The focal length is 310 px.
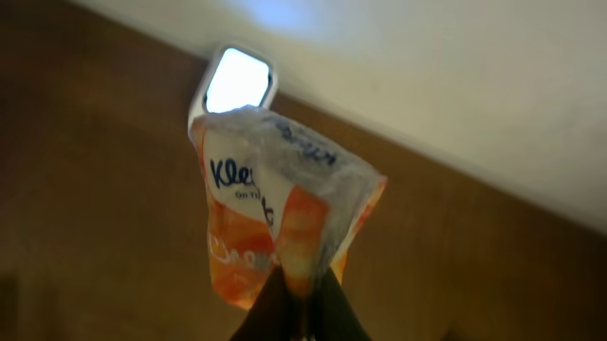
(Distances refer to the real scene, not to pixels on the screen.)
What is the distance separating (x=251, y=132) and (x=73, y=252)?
39.6cm

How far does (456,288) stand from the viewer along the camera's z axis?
480 millimetres

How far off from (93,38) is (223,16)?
0.223m

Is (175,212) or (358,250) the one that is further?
(358,250)

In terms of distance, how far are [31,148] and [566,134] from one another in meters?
0.702

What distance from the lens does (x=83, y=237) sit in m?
0.384

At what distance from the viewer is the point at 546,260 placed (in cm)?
53.6

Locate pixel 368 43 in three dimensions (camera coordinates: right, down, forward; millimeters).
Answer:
(83, -154, 374)

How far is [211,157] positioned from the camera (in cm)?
11.4

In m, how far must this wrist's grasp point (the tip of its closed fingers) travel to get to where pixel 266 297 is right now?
0.025

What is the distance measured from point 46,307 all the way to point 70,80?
1.007 ft

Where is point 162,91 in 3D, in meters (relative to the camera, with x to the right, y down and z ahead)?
(-0.212, -0.120, 0.471)

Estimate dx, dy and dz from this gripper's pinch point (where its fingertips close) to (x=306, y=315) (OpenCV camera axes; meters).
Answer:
(0.002, 0.002, -0.017)

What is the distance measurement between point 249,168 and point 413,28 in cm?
31.3

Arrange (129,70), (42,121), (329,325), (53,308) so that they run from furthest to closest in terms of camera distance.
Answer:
(129,70) → (42,121) → (53,308) → (329,325)

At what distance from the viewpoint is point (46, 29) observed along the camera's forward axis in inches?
18.08

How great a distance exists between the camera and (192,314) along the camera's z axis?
1.263ft

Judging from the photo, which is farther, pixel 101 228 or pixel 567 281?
pixel 567 281

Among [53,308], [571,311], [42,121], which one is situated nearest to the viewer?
[53,308]

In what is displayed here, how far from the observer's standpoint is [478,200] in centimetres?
54.2

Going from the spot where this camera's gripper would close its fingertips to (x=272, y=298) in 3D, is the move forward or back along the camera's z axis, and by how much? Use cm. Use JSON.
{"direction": "back", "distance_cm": 2.4}

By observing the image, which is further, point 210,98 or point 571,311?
point 571,311

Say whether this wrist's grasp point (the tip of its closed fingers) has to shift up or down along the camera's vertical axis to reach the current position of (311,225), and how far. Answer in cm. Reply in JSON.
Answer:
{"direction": "up", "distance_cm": 2.0}

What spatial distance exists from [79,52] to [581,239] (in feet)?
3.014

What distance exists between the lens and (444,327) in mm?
456

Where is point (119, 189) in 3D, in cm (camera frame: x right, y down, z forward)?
(-24.4, 2.8, 41.2)

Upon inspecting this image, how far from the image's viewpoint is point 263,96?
1.366 ft
